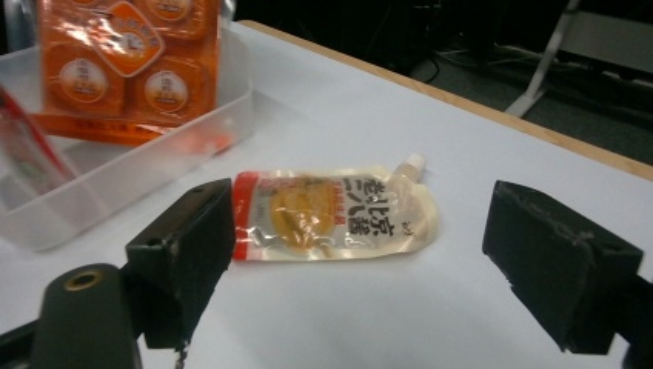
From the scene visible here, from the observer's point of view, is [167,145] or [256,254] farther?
[167,145]

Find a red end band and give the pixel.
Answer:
(244, 217)

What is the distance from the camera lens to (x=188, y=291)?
68 millimetres

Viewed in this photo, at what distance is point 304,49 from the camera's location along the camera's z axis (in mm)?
493

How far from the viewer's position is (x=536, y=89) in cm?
146.5

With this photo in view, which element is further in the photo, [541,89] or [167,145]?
[541,89]

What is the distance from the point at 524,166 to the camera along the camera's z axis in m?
0.308

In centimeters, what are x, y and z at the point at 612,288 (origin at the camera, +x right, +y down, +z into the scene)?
(5.3, 1.9, 6.2)

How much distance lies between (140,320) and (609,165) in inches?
15.59

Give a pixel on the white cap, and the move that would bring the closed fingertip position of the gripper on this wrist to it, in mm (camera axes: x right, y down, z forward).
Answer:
(413,162), offset (66, -25, 176)

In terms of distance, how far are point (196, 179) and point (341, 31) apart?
4.717 ft

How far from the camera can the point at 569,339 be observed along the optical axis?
0.067 m

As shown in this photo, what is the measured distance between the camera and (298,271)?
0.237m

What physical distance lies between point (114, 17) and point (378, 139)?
0.852ft

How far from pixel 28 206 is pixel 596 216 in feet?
1.359

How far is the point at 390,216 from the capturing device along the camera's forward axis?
259 millimetres

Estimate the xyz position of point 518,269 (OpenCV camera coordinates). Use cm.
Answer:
(4.7, 2.1, 8.1)

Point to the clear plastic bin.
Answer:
(145,165)

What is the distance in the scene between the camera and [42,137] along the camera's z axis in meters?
0.230

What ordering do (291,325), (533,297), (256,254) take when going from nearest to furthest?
(533,297), (291,325), (256,254)
